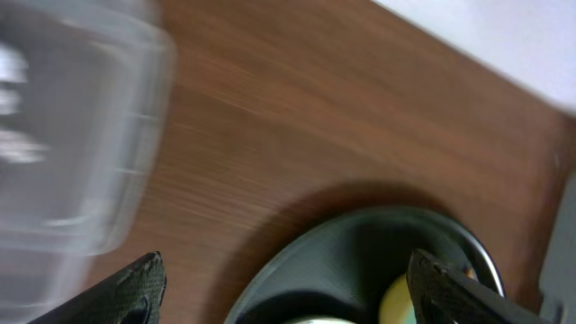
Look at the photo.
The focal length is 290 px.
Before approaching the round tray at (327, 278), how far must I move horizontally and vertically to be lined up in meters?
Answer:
0.040 metres right and 0.169 metres down
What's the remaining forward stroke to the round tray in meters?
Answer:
0.149 metres
